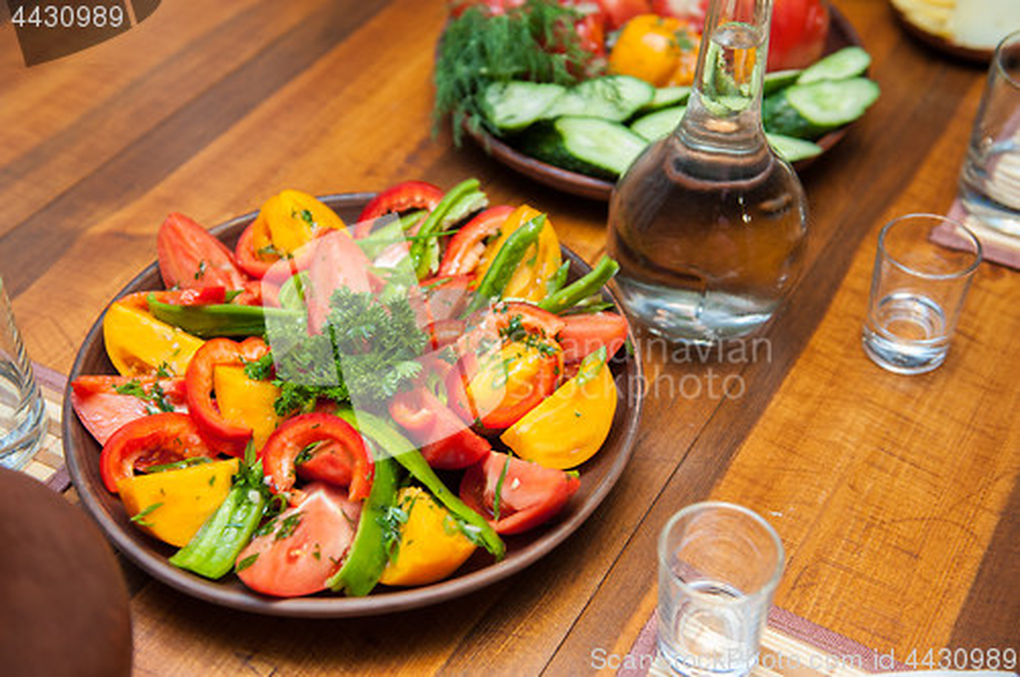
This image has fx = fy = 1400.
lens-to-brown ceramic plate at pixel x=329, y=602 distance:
23.2 inches.
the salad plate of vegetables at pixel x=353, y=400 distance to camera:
25.3 inches.
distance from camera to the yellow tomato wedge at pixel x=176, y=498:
24.2 inches.
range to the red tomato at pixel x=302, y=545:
23.7 inches.
